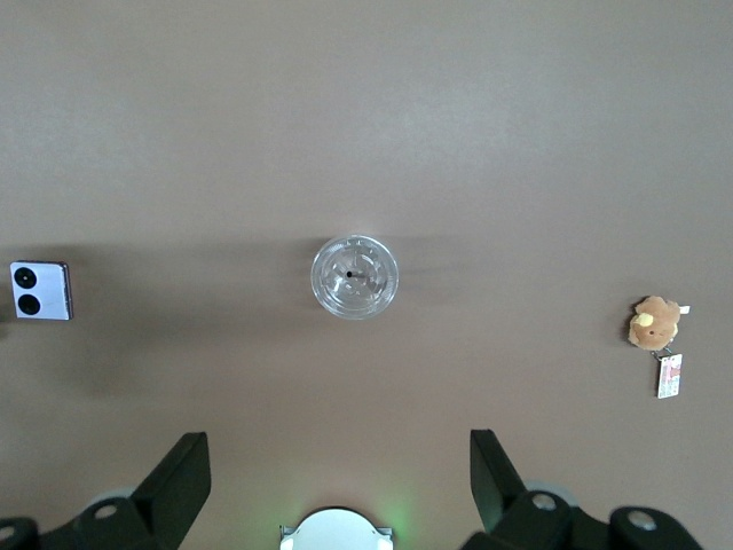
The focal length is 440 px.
- Is the spot at column 708, row 513 further away from the camera than the spot at column 438, row 198? (yes/no)
- Yes.
- Judge whether the spot at column 231, row 210 lies more than 100 centimetres away from the camera. (yes/no)
- No.
- How far is the spot at column 698, row 356 from me, looking through this camera?
- 66.4 centimetres.
- Report the depth value at the spot at column 1, row 179.
- 61.5 centimetres.
- Compute the depth of the spot at column 364, row 520 in camera coordinates.
- 72.6 centimetres.
- What depth does the camera see the spot at column 687, row 433 at?
- 69.4 centimetres.
- Give an estimate of the distance between the spot at column 231, row 210 and the spot at column 438, row 198.
- 28.9 centimetres.
